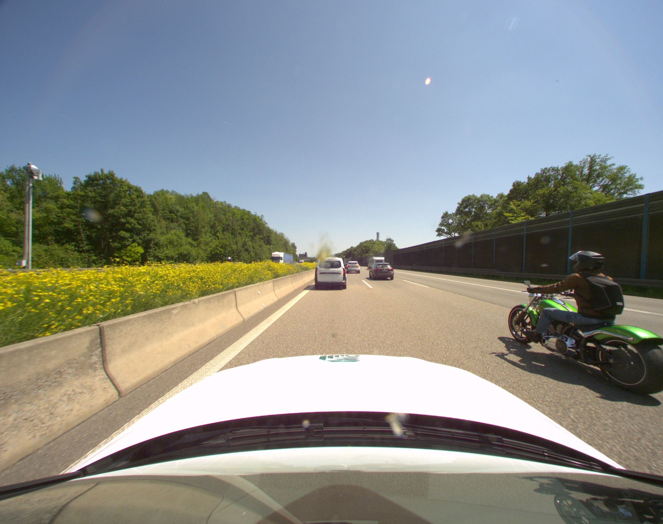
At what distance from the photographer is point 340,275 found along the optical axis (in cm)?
1298

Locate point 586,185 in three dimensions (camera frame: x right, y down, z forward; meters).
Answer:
(43.82, -12.87, 43.41)

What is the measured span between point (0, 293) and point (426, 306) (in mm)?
8662

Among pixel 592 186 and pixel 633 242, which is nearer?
pixel 633 242

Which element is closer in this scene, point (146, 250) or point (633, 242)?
point (633, 242)

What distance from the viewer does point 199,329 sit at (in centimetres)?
460

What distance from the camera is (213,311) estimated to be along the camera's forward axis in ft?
17.0

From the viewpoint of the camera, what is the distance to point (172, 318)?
13.0 ft

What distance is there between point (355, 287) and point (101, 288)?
12132 millimetres

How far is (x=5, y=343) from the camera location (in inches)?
91.5

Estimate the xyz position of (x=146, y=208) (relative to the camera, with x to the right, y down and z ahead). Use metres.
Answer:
(-24.93, -6.78, 32.59)

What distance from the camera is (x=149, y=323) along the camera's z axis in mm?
3467

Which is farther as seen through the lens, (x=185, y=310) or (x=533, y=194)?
(x=533, y=194)

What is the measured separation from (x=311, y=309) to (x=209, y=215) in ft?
269

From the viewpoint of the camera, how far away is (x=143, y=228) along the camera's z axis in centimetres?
3295

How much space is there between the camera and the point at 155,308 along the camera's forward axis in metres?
3.76

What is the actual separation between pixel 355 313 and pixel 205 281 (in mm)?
4036

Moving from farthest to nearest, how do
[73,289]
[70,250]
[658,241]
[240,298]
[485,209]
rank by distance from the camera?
[485,209], [70,250], [658,241], [240,298], [73,289]

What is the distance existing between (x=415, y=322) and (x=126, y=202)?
36.0 metres

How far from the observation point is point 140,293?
11.8 feet

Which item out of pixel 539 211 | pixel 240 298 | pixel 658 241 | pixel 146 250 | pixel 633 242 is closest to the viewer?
pixel 240 298

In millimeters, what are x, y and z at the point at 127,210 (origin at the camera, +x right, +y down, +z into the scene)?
(-24933, -5936, 29658)

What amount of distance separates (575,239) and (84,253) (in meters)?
46.3
